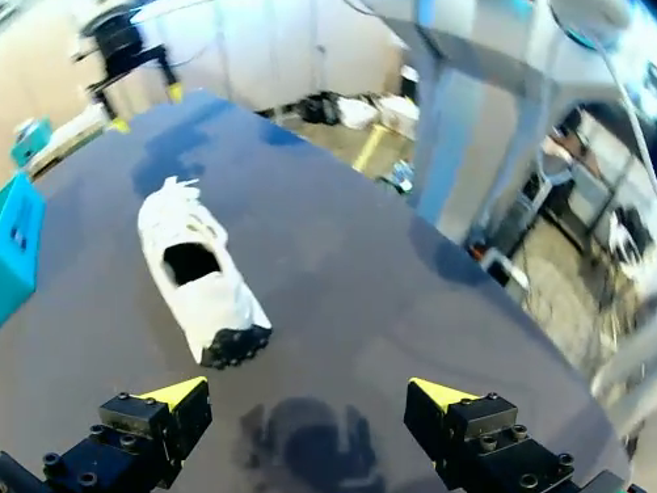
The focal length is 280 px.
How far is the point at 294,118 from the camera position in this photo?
2373mm

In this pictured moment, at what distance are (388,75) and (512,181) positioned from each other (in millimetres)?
2633

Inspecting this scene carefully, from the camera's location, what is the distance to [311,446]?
0.215 meters

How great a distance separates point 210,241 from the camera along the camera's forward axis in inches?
10.09

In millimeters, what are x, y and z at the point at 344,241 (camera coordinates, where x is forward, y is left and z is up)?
(385, -22, 6)

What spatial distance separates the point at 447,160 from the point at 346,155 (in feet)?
4.620

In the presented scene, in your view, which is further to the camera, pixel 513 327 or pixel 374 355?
pixel 513 327

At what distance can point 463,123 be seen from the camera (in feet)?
1.754

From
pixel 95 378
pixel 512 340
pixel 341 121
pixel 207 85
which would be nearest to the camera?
pixel 95 378

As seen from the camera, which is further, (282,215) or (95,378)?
(282,215)

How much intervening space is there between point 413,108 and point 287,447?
100.12 inches

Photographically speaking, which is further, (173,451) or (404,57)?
(404,57)

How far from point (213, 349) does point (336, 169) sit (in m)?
0.380

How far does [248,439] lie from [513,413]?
0.818 ft

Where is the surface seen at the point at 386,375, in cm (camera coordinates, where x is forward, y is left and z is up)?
(26.7, -6.3, -13.5)

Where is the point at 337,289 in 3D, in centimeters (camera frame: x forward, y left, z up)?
(33.5, -1.1, -5.2)

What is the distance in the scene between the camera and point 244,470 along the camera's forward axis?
19.2 cm

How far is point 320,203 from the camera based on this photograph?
0.435m

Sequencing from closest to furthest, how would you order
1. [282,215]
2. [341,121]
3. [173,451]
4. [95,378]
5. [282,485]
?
1. [173,451]
2. [282,485]
3. [95,378]
4. [282,215]
5. [341,121]

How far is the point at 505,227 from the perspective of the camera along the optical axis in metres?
1.554

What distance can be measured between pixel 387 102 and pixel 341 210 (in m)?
2.220

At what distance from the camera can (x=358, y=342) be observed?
0.291m

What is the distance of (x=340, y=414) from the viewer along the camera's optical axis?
0.238m
